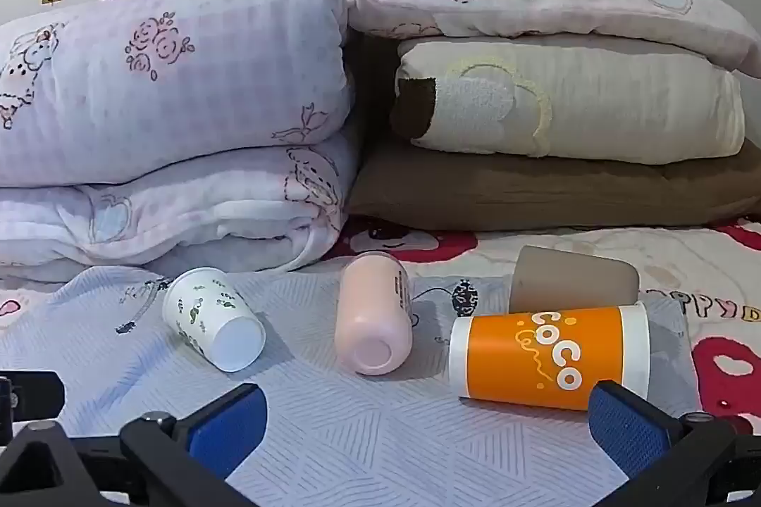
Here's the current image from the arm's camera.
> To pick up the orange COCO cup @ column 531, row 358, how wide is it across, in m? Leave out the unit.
0.065
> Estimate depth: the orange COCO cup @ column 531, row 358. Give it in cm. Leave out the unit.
33.1
